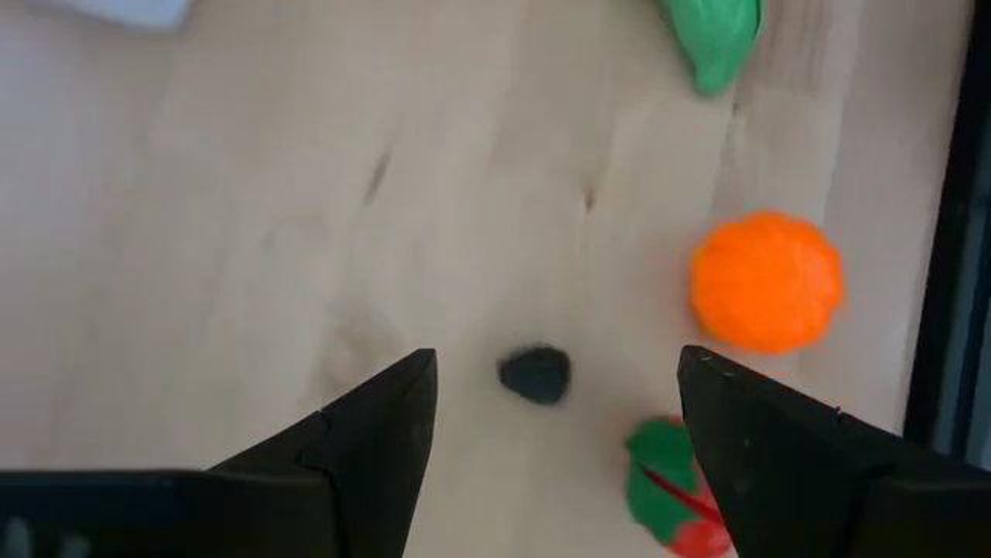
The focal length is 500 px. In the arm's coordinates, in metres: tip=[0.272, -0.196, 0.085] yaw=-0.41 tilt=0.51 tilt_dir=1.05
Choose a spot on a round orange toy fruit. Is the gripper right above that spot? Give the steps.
Round orange toy fruit: pixel (768, 295)
Where the gripper would land: (519, 369)
Gap right in the image ≈ 0.076 m
Gap up in the image ≈ 0.022 m
Image right, in the arm's axes = (cos(yaw), sin(yaw)) = (cos(-0.41), sin(-0.41)) = (0.917, -0.399)
Image up, in the arm's axes = (-sin(yaw), cos(yaw)) = (0.399, 0.917)
Move = gap right * image right + gap up * image up = 0.076 * (0.917, -0.399) + 0.022 * (0.399, 0.917) = (0.078, -0.010) m
New position = tip + move = (0.272, -0.196) + (0.078, -0.010) = (0.350, -0.206) m
Distance to move = sqrt(0.078^2 + (-0.010)^2) = 0.079 m
Lined up (within 0.02 m)? 0.079 >= 0.02, so no
